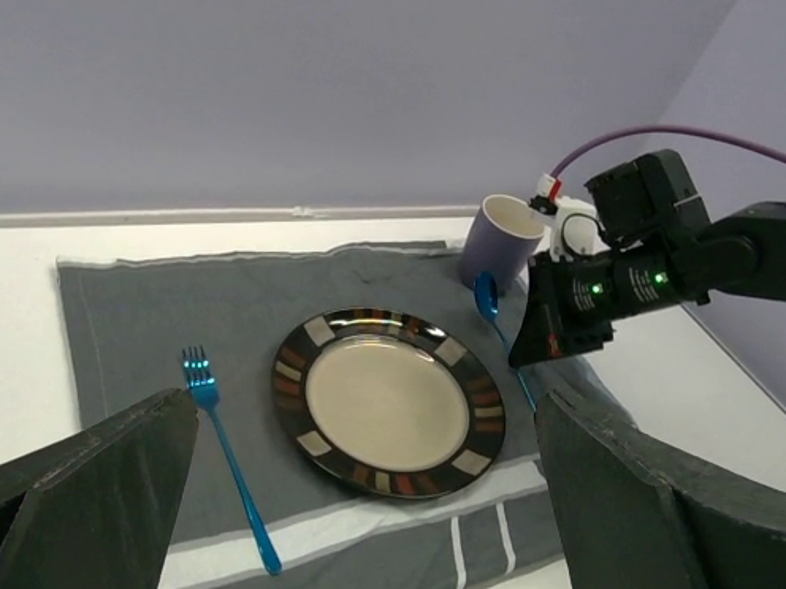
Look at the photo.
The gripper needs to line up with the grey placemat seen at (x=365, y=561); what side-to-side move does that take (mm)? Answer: From here, 12 millimeters left.
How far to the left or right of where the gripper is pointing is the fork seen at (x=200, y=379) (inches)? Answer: 6.2 inches left.
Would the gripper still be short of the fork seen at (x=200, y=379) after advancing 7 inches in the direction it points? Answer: yep
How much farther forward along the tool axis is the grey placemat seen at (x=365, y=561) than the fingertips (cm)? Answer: Approx. 7.5 centimeters.
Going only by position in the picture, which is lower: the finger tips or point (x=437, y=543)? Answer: Point (x=437, y=543) is lower in the picture.
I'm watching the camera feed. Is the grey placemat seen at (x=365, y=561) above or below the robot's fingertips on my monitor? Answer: The grey placemat seen at (x=365, y=561) appears below the robot's fingertips in the image.
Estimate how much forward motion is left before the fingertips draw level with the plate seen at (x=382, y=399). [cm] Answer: 23.1 centimeters.
